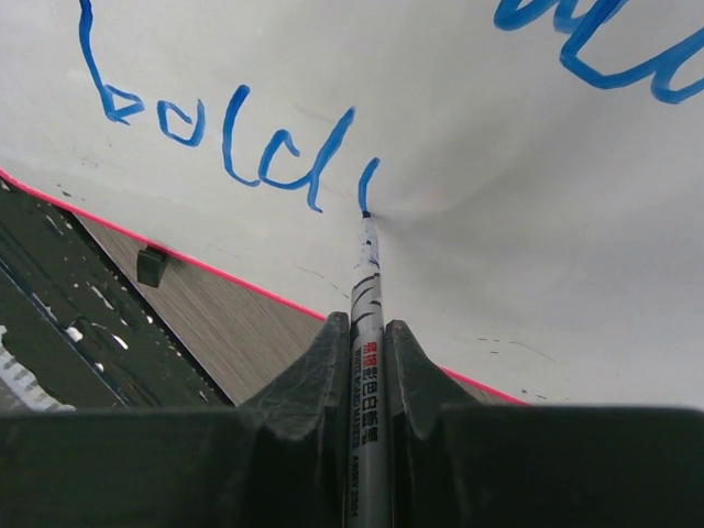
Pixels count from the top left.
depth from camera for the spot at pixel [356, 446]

0.100 m or so.

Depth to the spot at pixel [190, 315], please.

The camera is 0.335 m from the spot at pixel [190, 315].

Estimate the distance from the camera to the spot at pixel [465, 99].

0.127 m.

